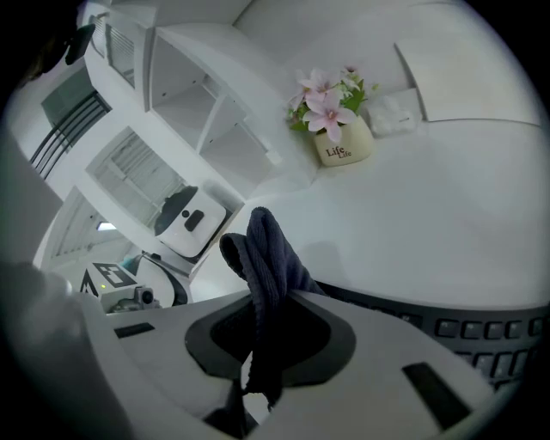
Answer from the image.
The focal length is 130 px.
### Say whether the cloth located at (x=267, y=258) sits closer to the lens than pixel (x=186, y=212) does. Reply YES or NO.
YES

### Pixel (x=178, y=265) from the cloth located at (x=267, y=258), distance?
58.4 inches

### What's the depth of pixel (x=302, y=166) in this frame?
10.3 inches

### farther from camera: pixel (x=178, y=265) or pixel (x=166, y=193)?
pixel (x=166, y=193)

